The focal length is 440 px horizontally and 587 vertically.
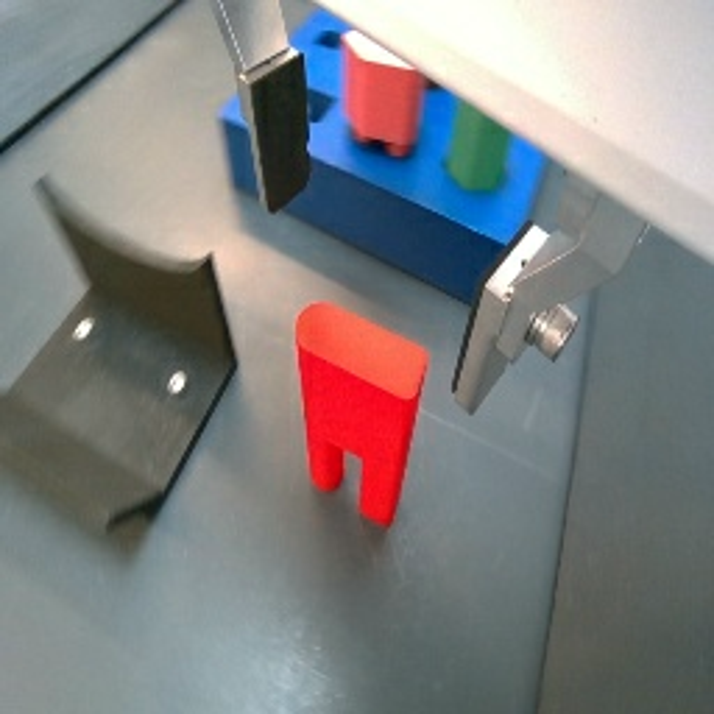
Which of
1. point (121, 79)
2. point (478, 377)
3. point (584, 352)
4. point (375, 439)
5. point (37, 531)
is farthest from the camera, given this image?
point (121, 79)

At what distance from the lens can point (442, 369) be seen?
0.941 ft

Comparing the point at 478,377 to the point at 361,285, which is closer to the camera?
the point at 478,377

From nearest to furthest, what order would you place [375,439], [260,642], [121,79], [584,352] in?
[375,439] < [260,642] < [584,352] < [121,79]

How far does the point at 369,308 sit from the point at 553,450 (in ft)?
0.45

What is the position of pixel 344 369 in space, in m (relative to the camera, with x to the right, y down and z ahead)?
(-0.002, 0.004, 0.164)

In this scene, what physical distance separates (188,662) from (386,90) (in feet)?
0.88

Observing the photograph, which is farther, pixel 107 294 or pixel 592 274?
pixel 107 294

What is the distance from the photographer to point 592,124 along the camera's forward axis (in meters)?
0.06

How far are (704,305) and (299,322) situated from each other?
0.23 meters

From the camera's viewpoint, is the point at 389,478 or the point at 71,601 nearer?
the point at 389,478

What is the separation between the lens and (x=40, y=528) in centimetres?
23.7

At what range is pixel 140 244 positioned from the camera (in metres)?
0.34

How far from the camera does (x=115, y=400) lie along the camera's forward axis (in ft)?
0.87

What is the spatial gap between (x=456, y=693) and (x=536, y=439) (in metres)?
0.12

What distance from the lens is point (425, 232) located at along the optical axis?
0.29m

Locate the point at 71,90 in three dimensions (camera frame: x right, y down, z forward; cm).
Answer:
(-27.5, -19.8, 42.6)

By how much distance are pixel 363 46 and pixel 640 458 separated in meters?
0.24

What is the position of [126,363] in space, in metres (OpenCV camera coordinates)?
(-0.142, 0.003, 0.277)

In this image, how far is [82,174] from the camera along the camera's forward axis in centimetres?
37.3

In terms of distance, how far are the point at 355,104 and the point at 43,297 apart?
0.24 meters

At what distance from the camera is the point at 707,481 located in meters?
0.19

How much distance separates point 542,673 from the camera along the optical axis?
8.02 inches
